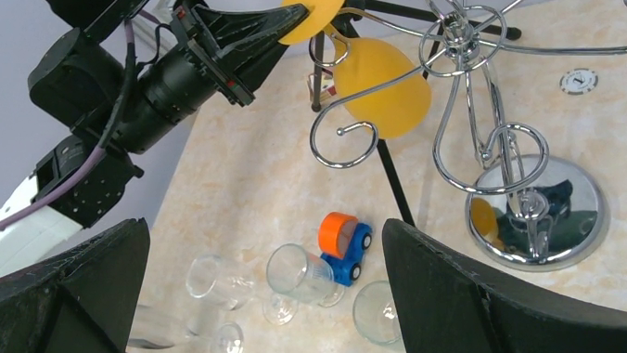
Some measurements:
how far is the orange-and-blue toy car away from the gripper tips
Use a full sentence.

From the end effector fingertips to the orange-and-blue toy car it is 17.2in.

